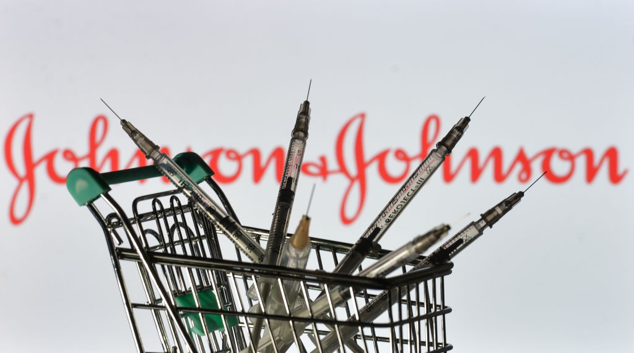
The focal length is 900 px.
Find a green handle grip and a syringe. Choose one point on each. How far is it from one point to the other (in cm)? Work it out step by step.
Green handle grip: at (100, 183), depth ≈ 34.2 cm
Syringe: at (284, 199), depth ≈ 37.8 cm
Difference across the image ≈ 6.9 cm
Depth difference = 37.8 - 34.2 = 3.6 cm
Distance = √(difference across the image² + depth difference²) = √(6.9² + 3.6²) = 7.8 cm
